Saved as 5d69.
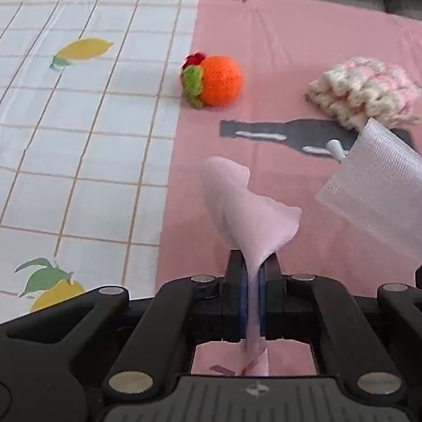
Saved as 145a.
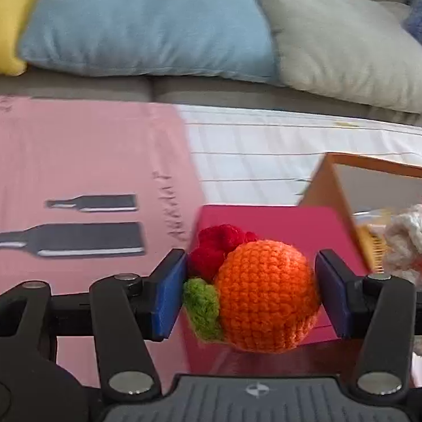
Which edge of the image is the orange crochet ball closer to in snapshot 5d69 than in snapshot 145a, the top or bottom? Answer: Top.
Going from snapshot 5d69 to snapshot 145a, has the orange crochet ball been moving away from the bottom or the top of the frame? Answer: The top.
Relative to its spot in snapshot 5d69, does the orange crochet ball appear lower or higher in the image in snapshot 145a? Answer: Lower.
